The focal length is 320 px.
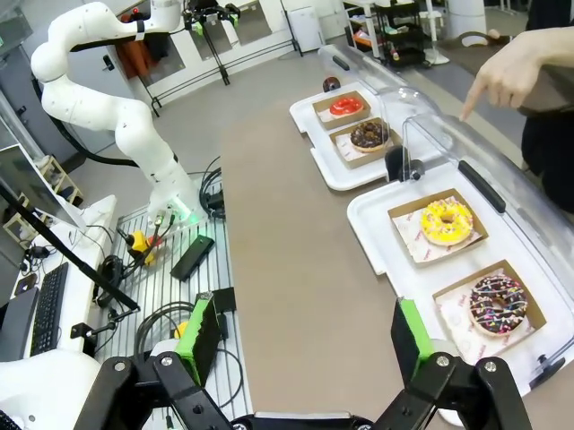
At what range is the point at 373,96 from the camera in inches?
35.49

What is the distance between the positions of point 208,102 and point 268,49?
3.820 feet

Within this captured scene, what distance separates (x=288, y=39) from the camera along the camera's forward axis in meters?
3.860

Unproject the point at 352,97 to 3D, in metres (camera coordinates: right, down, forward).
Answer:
(0.193, -0.369, 0.902)

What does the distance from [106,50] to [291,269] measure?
388.1 cm

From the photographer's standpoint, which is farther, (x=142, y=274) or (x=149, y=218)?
(x=149, y=218)

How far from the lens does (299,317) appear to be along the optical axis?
20.81 inches

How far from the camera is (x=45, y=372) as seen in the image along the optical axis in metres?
0.279

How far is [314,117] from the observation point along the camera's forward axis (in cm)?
90.4

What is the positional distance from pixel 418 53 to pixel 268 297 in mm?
3125

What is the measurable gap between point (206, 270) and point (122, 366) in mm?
795

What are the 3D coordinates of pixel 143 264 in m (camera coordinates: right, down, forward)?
(-0.452, 0.136, 0.950)

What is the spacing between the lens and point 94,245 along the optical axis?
99.8 centimetres

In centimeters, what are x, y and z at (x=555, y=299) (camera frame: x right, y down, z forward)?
(42.6, 12.4, 37.8)

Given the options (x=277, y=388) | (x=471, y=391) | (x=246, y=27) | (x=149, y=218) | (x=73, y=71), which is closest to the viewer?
(x=471, y=391)

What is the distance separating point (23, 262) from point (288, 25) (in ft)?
12.947

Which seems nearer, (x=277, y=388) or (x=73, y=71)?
(x=277, y=388)

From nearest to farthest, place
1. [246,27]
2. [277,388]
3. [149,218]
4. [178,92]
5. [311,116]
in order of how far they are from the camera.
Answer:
[277,388], [311,116], [149,218], [246,27], [178,92]

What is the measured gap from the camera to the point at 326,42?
3.888 meters

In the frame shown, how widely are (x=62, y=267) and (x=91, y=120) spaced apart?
0.565m

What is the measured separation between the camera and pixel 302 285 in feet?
1.871

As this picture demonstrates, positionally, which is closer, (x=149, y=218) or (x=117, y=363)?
(x=117, y=363)

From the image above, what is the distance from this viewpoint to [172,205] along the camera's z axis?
98.0cm
